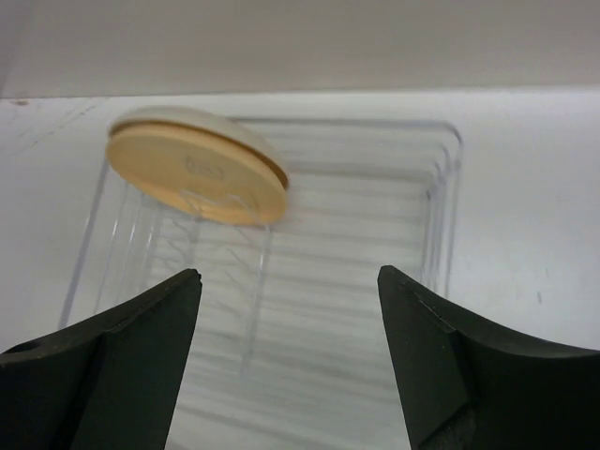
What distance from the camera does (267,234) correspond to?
48.9cm

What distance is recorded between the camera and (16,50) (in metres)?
0.529

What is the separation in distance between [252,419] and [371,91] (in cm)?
44.7

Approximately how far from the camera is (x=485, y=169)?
43.8 cm

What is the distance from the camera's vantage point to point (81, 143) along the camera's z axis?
61.3cm

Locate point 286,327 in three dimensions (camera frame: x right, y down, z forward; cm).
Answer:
(-1.9, 12.3, 45.7)

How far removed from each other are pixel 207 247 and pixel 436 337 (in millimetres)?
453

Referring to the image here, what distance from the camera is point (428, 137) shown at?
0.464 metres

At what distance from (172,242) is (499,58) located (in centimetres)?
47.5

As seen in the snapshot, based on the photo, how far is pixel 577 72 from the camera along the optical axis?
42.7 cm

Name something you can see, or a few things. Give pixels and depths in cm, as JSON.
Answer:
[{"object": "cream plate", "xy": [188, 116], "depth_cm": 32.2}]

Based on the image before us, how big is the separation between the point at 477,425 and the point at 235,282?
438 millimetres

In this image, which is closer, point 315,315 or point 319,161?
point 315,315

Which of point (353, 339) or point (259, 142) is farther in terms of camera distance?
point (353, 339)

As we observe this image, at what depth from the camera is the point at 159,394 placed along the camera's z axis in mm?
107

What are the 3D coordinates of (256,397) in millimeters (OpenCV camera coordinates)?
(-55, 207, 447)

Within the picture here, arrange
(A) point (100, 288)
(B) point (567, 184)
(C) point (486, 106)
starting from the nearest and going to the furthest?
(B) point (567, 184)
(C) point (486, 106)
(A) point (100, 288)

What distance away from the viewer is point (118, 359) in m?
0.084
